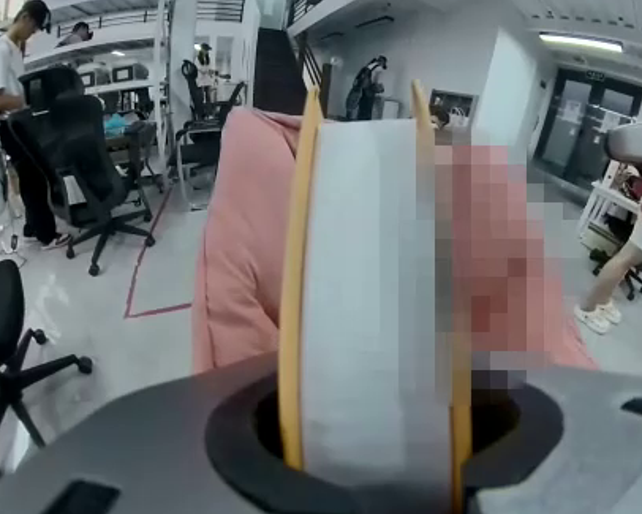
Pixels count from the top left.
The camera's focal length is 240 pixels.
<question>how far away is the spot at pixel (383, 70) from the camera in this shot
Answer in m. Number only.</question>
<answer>3.56</answer>
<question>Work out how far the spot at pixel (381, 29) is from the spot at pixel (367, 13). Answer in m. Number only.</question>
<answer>0.50</answer>
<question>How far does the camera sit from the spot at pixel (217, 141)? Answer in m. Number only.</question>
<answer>1.81</answer>
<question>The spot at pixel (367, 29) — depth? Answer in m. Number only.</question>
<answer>3.49</answer>
